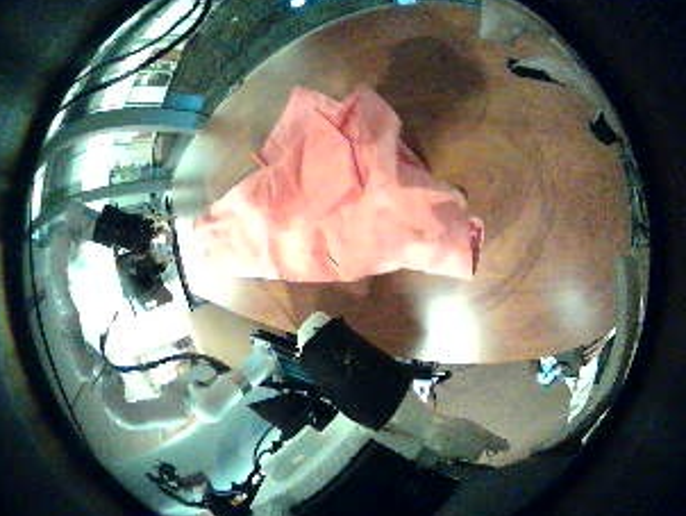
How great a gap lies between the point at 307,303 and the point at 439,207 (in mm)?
273

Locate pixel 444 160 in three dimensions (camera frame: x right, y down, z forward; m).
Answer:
(0.115, -0.108, 0.159)

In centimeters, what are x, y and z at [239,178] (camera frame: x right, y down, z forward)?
(-22.3, -17.2, 31.2)

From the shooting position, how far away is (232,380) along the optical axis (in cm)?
39.0

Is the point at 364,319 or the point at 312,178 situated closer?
the point at 312,178

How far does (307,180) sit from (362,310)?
0.20 metres

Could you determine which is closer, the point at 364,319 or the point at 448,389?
the point at 364,319

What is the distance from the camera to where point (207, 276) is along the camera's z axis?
0.51m

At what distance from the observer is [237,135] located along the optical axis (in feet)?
0.94

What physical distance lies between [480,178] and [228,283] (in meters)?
0.58

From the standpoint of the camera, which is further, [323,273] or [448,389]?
[448,389]

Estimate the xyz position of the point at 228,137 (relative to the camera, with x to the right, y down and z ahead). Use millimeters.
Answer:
(-275, -291, 303)

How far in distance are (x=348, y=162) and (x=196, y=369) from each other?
6602 mm

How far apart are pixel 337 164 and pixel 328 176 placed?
0.02 meters

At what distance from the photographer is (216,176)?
0.35m

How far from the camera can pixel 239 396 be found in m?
0.38

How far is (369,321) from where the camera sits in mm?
257

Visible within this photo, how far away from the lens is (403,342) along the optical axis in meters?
0.24

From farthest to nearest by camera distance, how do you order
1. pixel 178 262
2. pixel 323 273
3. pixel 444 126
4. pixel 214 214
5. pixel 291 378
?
pixel 178 262 > pixel 291 378 > pixel 214 214 > pixel 323 273 > pixel 444 126

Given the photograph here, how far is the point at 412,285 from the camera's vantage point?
8.39 inches

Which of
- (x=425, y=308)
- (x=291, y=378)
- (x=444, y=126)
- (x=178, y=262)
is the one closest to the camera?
(x=444, y=126)

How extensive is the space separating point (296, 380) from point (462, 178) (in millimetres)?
686

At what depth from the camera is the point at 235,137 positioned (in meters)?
0.29
